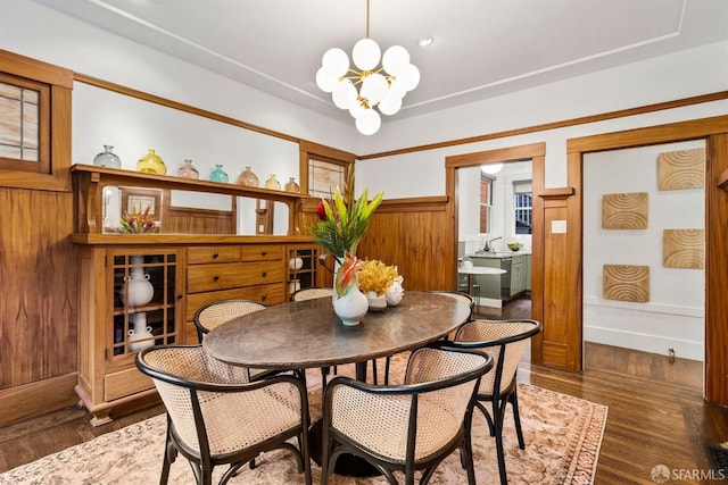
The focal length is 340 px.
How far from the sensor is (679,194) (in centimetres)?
373

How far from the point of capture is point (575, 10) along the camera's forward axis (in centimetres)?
237

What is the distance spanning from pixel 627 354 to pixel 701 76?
109 inches

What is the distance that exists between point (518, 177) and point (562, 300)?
4864 millimetres

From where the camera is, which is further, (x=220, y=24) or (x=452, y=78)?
(x=452, y=78)

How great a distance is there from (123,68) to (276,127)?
1.49 m

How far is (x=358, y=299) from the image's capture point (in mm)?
1710

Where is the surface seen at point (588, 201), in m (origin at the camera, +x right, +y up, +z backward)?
(2.83, 0.52, -4.27)

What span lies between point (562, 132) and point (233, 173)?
11.0ft

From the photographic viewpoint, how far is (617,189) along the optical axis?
13.4ft

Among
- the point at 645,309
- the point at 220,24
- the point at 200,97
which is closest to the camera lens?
the point at 220,24

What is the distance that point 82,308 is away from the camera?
8.14 ft

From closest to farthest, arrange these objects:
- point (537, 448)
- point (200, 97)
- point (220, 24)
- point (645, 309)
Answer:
point (537, 448) → point (220, 24) → point (200, 97) → point (645, 309)

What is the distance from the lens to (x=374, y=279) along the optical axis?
6.70ft

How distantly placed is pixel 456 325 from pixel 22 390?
291 centimetres

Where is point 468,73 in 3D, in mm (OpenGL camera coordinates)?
(1011, 1646, -3295)

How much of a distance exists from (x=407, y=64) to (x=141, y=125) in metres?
2.27

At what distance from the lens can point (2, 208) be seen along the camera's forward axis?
223 cm

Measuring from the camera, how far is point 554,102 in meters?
3.44

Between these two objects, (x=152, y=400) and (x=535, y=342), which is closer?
(x=152, y=400)

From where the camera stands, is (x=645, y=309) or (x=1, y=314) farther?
(x=645, y=309)

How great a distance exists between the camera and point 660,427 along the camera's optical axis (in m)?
2.28

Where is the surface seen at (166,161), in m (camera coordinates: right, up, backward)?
(-1.74, 0.71, -2.98)
